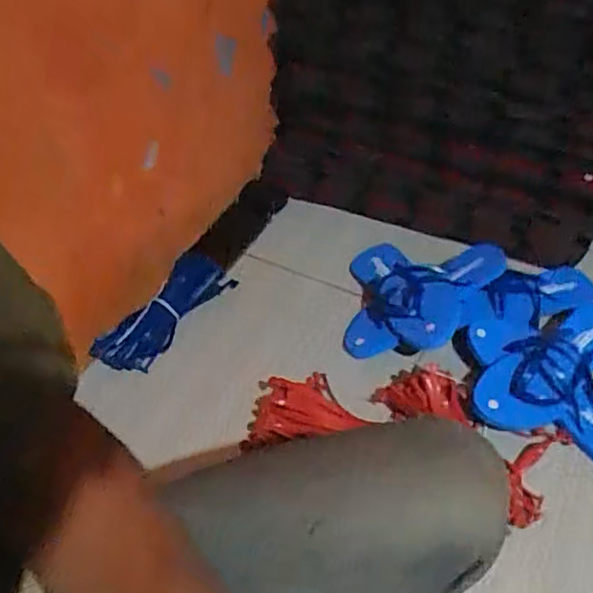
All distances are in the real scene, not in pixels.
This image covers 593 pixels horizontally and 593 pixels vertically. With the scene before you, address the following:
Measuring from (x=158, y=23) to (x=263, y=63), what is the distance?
0.26 metres

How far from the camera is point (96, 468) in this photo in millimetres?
345

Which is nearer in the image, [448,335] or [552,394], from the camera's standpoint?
[552,394]

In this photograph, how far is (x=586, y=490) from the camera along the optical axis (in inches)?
30.16

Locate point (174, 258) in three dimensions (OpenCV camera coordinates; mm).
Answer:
(-186, -58, 984)

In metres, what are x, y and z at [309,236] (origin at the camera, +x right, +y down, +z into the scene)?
(0.022, -0.101, 1.083)

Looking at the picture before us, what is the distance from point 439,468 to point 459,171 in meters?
0.72

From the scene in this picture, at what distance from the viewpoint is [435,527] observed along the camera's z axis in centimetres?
35.9

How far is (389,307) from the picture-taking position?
88.6 centimetres

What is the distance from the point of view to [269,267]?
3.353 feet

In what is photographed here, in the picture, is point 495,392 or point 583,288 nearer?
point 495,392

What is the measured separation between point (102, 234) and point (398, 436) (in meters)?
0.66

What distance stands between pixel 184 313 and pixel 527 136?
561 millimetres

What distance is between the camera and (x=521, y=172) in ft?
3.07

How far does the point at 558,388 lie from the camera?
2.585 feet

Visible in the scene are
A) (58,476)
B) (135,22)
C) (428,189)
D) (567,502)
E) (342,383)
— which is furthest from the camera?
(428,189)

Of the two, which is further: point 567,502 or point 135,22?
point 135,22

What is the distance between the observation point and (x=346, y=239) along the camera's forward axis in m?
1.08

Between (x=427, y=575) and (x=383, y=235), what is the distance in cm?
76.7

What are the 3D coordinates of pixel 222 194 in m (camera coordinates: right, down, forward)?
(-0.118, -0.162, 1.021)

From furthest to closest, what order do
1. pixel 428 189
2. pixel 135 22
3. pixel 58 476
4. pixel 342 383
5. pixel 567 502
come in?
pixel 428 189 → pixel 342 383 → pixel 135 22 → pixel 567 502 → pixel 58 476

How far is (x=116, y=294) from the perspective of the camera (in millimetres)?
967

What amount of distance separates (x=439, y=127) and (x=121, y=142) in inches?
19.69
